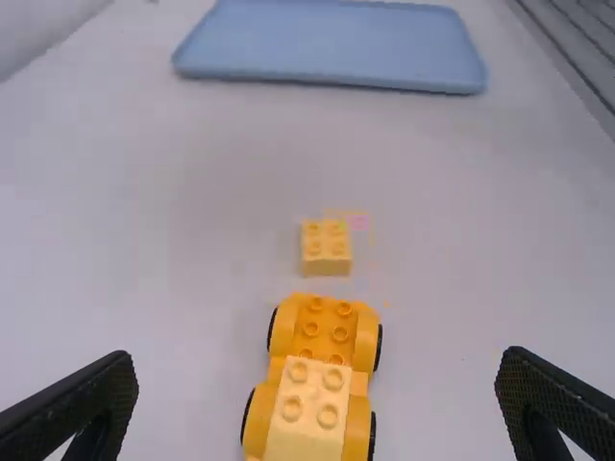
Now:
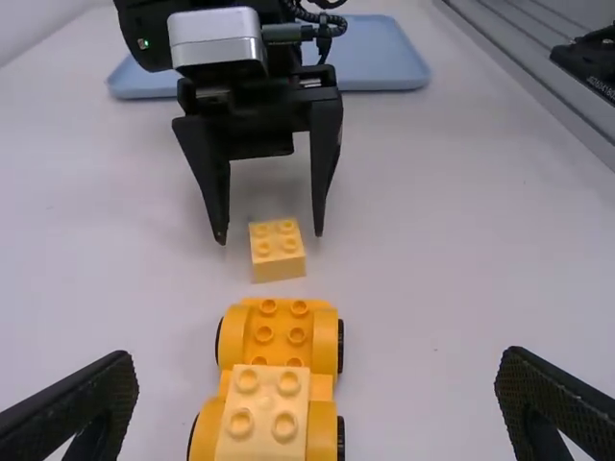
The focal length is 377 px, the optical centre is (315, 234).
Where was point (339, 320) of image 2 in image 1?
[379, 325]
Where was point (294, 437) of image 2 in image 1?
[336, 425]
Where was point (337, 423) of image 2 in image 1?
[371, 417]
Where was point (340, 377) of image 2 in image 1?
[375, 376]
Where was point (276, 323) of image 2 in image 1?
[322, 320]
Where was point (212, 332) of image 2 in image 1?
[267, 320]
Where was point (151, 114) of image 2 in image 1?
[214, 96]
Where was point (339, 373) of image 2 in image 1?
[374, 371]
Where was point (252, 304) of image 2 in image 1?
[302, 300]
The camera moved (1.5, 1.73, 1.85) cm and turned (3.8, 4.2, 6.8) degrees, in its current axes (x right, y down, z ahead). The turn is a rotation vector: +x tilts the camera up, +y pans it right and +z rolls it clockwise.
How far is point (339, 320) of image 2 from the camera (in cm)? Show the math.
Same point in image 1: (379, 325)
Lens distortion: small
With the camera's turn undone = (379, 325) rotated by (-3.8, -4.2, -6.8) degrees = (364, 344)
Parallax in x = 364 − 339 = 25 px
Pixels from centre = 364 − 315 = 49 px
Depth = (focal length × move right − pixels from centre × move ahead) ÷ parallax = (377 × 1.5 − 49 × 1.85) ÷ 25 = (565.5 − 90.65) ÷ 25 = 474.85 ÷ 25 = 19.0 cm
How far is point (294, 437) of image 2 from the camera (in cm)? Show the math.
Same point in image 1: (336, 425)
Lens distortion: small
With the camera's turn undone = (336, 425) rotated by (-3.8, -4.2, -6.8) degrees = (333, 454)
Parallax in x = 333 − 294 = 39 px
Pixels from centre = 333 − 315 = 18 px
Depth = (focal length × move right − pixels from centre × move ahead) ÷ parallax = (377 × 1.5 − 18 × 1.85) ÷ 39 = (565.5 − 33.3) ÷ 39 = 532.2 ÷ 39 = 13.6 cm
